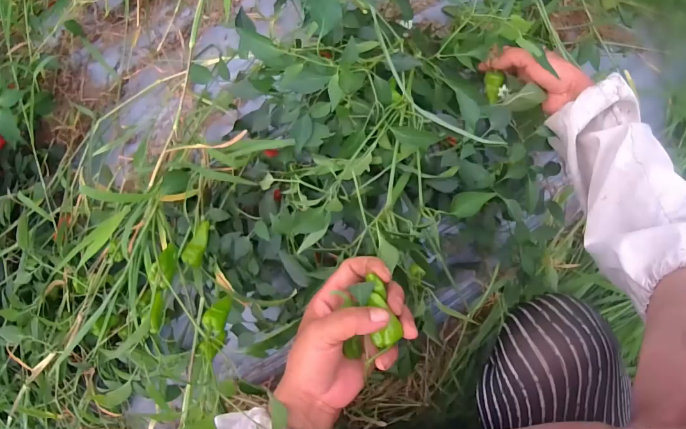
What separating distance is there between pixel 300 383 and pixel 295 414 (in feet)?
0.110

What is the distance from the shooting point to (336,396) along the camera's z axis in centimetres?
31.7

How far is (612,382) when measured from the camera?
0.263 meters

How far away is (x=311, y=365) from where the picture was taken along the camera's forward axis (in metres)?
0.301

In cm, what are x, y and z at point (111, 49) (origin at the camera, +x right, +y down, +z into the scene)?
(-46.8, -30.4, 62.3)

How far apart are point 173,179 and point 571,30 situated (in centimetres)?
69.4

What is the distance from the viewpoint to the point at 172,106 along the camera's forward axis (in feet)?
2.002

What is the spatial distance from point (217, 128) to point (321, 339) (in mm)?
432

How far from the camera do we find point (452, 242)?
0.547 meters

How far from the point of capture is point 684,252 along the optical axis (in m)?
0.233

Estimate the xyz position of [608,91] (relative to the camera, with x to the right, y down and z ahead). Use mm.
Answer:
(265, -126, 319)

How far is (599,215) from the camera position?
340mm

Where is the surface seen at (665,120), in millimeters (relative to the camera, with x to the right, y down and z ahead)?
(593, -175, 537)

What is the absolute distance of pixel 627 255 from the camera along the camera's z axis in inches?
11.08

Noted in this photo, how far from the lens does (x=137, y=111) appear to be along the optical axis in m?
0.624
